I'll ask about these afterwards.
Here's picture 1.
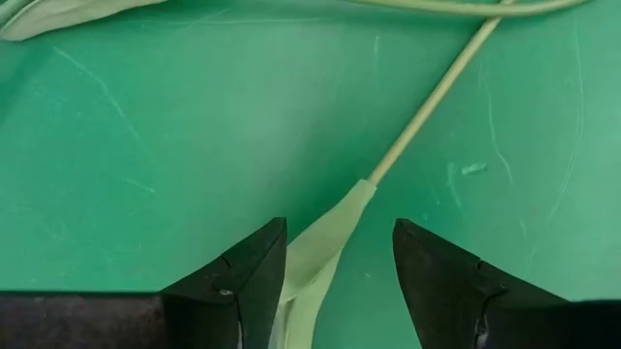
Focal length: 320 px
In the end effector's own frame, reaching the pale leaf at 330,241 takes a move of 3 mm to the left, 15 mm down and 17 mm forward.
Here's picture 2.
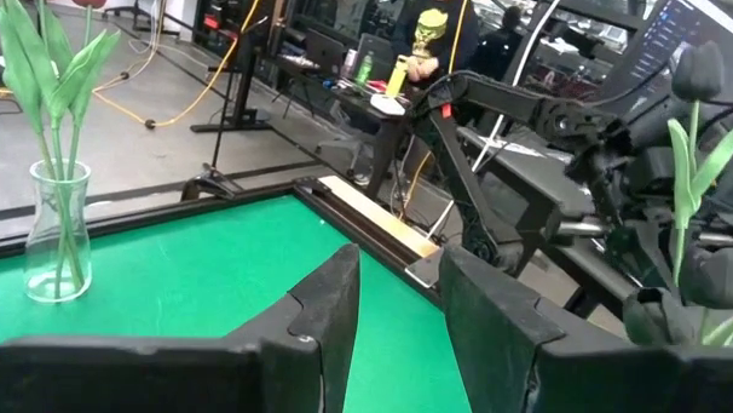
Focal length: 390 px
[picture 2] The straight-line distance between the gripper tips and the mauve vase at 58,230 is 415 mm.
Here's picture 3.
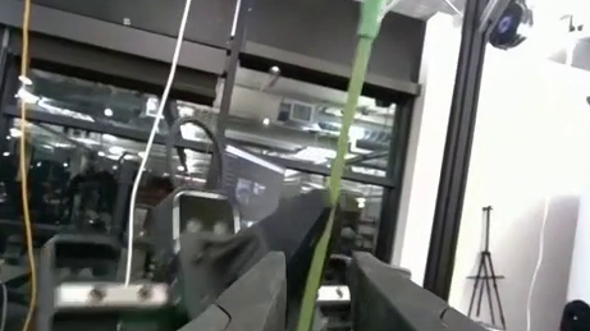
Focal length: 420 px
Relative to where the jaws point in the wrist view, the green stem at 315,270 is 27 mm down.
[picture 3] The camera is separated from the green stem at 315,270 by 162 mm.
